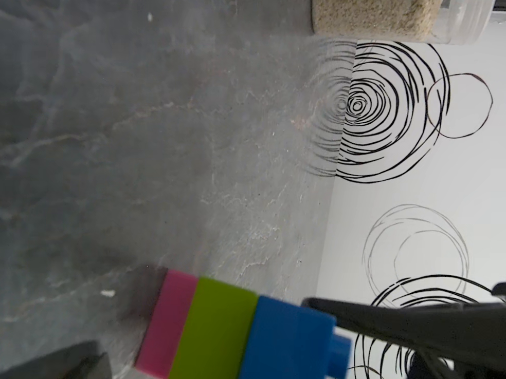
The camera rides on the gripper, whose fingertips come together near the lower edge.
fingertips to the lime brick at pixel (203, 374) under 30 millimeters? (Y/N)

Y

